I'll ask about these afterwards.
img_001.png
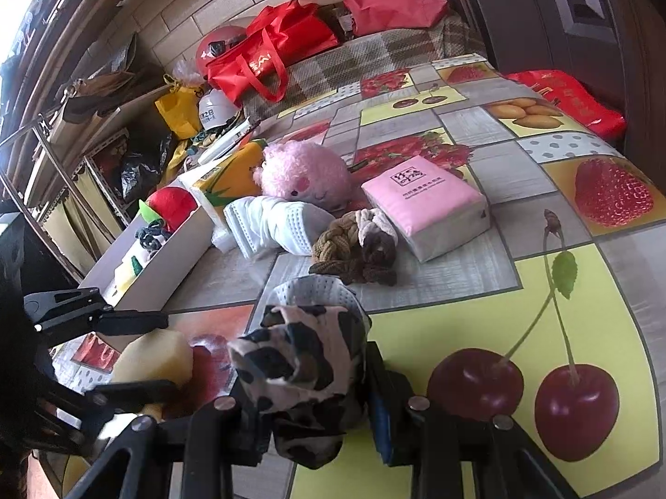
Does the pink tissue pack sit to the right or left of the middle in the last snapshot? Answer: right
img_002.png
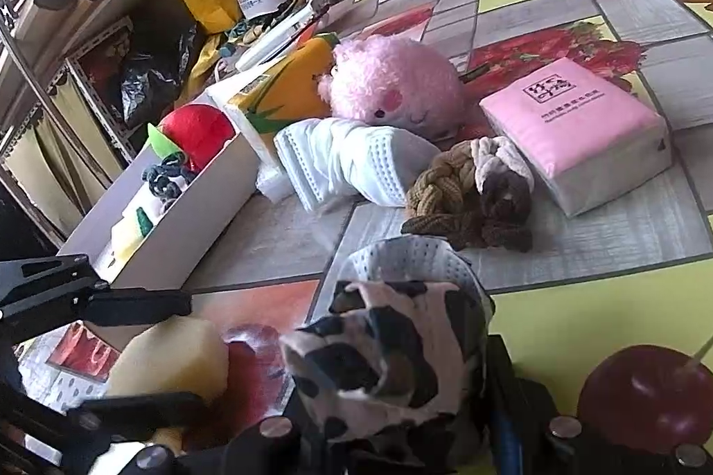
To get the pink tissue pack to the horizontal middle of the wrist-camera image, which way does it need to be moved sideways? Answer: left
